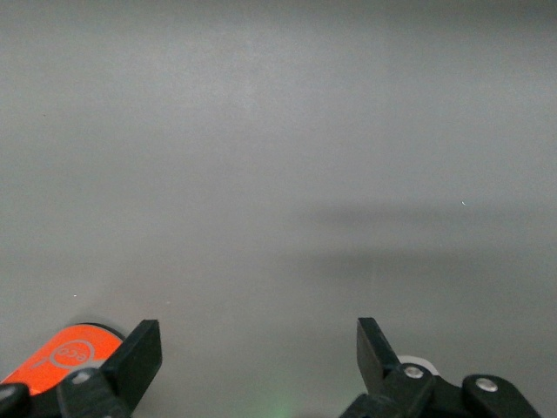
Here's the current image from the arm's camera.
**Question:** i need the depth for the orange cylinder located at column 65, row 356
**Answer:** 57.7cm

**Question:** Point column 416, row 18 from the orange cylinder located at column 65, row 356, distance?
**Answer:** 78.5cm

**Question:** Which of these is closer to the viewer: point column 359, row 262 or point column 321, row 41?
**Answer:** point column 321, row 41

